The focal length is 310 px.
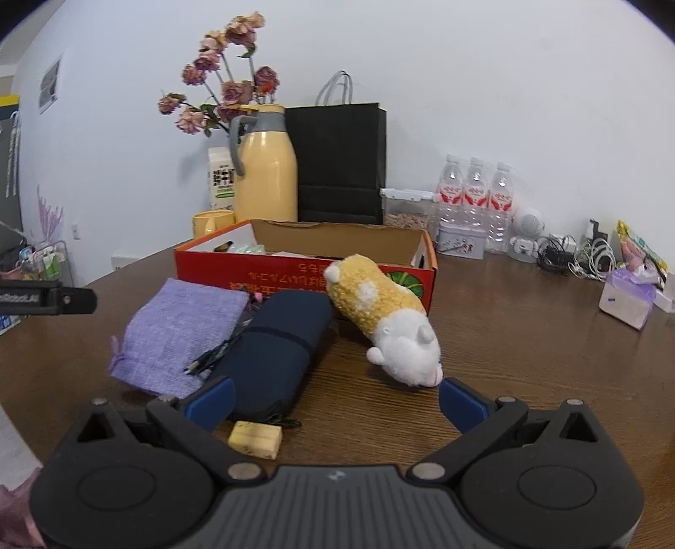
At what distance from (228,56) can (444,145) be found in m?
0.712

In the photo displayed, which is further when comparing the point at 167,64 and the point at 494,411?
the point at 167,64

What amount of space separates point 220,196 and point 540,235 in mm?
792

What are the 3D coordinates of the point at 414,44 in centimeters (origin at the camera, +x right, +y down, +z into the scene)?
(19.3, -65.6, 57.1)

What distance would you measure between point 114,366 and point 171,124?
100.7 centimetres

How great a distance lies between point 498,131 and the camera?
60.8 cm

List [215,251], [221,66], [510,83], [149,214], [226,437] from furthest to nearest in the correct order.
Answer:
[149,214]
[221,66]
[510,83]
[215,251]
[226,437]

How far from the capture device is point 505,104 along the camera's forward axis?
22.47 inches

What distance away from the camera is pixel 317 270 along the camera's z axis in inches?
13.27

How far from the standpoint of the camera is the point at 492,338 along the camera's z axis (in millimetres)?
327

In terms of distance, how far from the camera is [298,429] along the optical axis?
0.687 feet

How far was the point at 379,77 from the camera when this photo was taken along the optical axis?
2.096ft

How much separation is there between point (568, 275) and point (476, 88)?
50.0 cm

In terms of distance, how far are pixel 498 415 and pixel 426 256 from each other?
34.4 cm

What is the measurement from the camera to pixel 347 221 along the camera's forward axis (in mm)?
708

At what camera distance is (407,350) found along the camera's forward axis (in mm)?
224

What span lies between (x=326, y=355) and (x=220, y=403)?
184 millimetres

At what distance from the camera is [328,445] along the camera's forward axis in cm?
19.7

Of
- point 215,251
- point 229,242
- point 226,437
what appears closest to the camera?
point 226,437

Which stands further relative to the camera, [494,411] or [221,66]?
[221,66]

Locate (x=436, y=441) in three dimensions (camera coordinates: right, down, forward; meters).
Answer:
(0.069, 0.095, 0.199)

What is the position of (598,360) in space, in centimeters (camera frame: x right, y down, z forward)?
(31.1, 6.6, 27.5)
